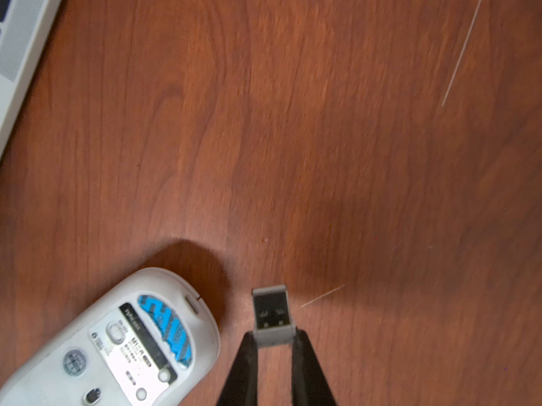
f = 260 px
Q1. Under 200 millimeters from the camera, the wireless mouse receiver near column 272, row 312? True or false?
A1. True

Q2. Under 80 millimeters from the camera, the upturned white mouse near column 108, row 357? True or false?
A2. False

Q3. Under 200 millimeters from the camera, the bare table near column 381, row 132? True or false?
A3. True

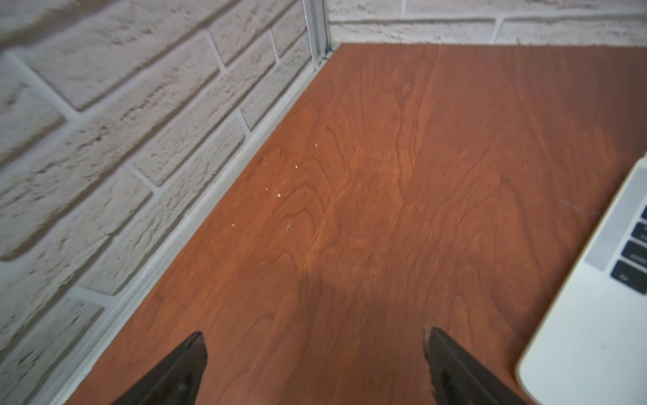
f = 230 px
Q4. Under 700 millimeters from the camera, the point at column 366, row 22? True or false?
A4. True

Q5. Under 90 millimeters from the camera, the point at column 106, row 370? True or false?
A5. False

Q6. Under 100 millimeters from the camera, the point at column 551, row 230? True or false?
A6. False

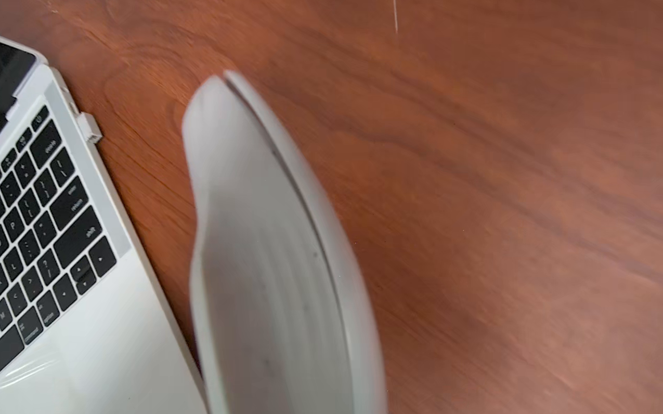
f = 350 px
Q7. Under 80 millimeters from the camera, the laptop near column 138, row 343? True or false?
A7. False

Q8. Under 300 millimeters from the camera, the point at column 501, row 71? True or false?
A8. True

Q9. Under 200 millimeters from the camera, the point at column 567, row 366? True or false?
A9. True

